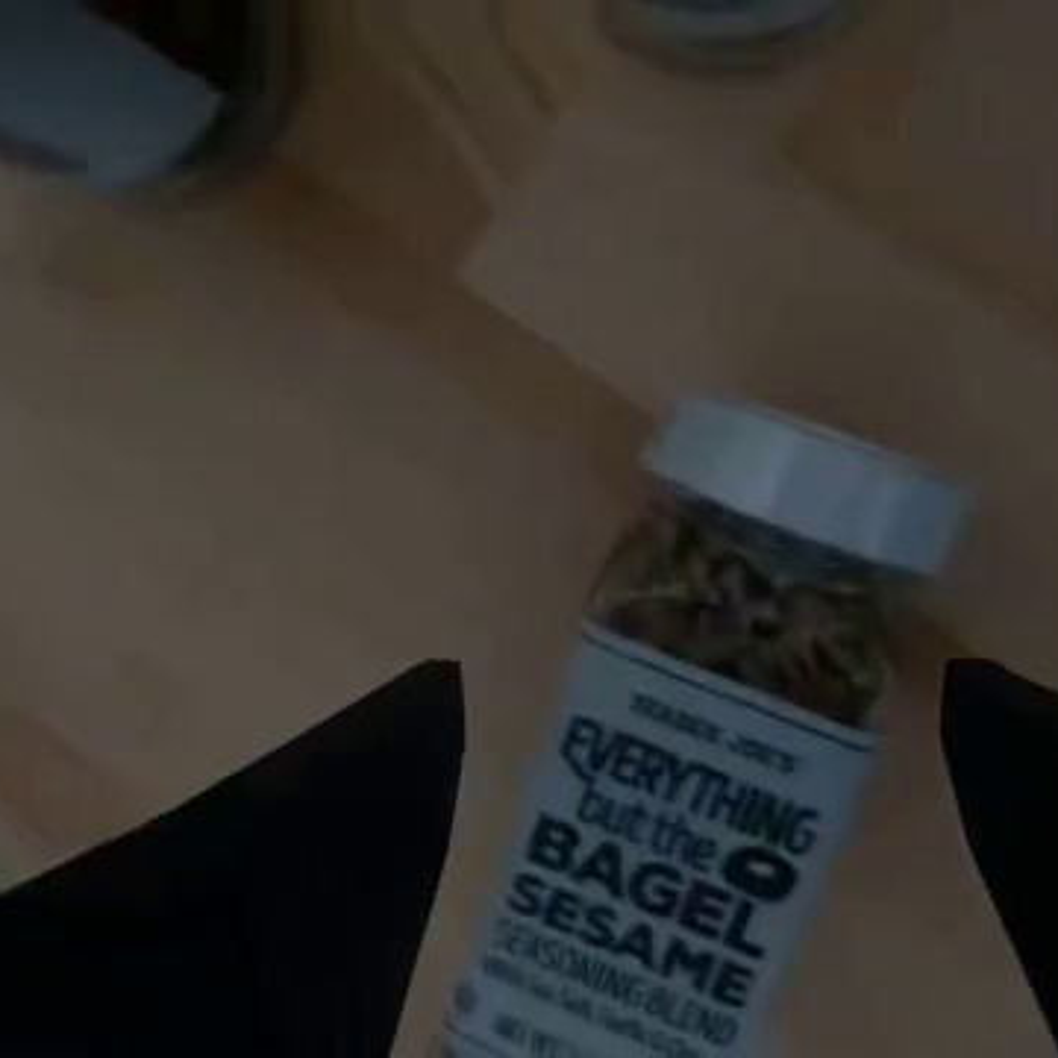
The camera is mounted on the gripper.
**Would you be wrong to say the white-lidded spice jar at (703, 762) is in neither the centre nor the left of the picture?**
No

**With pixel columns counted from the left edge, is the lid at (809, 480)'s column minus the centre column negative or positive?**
Positive

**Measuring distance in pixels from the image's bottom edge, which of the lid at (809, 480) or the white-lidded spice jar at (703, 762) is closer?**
The white-lidded spice jar

